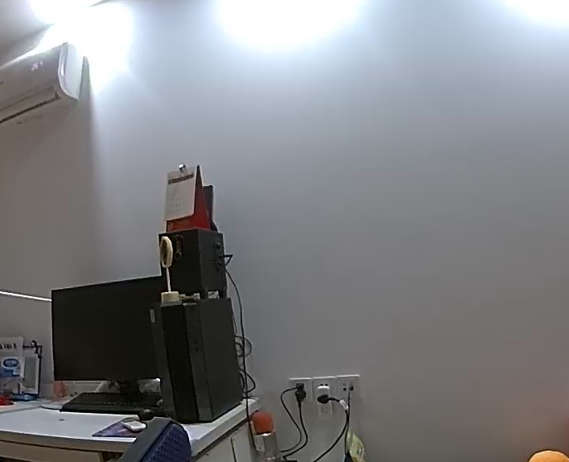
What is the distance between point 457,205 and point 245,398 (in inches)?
38.82

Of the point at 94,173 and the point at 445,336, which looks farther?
the point at 94,173

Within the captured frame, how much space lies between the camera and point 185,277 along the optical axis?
1514 millimetres

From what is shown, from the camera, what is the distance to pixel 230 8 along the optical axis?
194.1 centimetres

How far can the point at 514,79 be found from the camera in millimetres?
1574

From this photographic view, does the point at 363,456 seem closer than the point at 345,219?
Yes

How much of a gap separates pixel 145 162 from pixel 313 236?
0.77 m

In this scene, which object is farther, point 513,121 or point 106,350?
point 106,350

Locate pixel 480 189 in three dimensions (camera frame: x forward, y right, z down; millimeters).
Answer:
(1564, 647, -147)

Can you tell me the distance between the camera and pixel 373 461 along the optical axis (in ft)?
5.10

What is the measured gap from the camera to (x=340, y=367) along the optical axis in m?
1.63

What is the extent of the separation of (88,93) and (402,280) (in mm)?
1616

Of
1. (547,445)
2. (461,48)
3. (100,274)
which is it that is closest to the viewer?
(547,445)

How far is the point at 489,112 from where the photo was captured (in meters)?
1.59

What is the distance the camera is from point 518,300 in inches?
58.36

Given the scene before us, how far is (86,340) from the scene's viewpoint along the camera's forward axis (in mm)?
1743

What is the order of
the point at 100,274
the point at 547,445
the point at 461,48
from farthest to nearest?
the point at 100,274
the point at 461,48
the point at 547,445

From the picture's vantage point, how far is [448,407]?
1.50m

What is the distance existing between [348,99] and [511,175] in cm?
63.6

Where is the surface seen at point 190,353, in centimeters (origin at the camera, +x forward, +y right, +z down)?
(142.4, -28.7, 35.3)

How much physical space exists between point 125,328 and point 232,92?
0.96 m

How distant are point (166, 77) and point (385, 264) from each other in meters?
1.19

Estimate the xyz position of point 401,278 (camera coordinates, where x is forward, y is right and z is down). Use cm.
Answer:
(160.2, 38.4, 15.7)
